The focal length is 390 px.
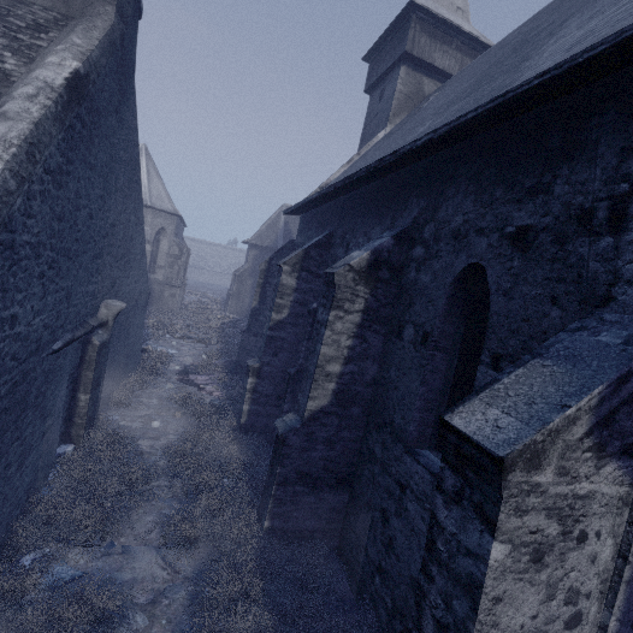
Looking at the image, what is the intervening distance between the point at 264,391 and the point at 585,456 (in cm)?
892

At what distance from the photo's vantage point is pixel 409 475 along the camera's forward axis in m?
5.22

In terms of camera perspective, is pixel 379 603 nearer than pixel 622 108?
No

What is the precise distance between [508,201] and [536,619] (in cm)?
390

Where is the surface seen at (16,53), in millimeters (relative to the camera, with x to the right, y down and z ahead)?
(-4089, -3598, 5537)

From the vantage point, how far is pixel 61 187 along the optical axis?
214 inches

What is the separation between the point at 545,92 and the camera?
3.76 metres

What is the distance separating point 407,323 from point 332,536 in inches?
162

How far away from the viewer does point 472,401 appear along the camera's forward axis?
283 cm

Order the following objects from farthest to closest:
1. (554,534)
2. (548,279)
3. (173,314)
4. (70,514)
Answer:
(173,314) → (70,514) → (548,279) → (554,534)

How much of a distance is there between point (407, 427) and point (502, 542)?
3174 millimetres

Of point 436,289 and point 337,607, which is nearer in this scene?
point 436,289

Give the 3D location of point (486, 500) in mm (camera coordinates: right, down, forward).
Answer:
(1093, 1174, 2397)

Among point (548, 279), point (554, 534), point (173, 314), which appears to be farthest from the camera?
point (173, 314)

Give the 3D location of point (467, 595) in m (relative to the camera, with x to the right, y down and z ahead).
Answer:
(0.98, 1.81, 2.44)

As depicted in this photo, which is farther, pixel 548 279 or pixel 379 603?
pixel 379 603

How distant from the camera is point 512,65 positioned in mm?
6224

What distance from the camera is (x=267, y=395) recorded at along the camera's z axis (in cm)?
1071

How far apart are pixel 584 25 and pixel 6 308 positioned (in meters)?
7.57

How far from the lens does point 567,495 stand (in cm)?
243

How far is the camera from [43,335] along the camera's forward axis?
5.81 metres

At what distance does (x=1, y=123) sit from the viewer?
4.27 metres

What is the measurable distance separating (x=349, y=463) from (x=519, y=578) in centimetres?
456
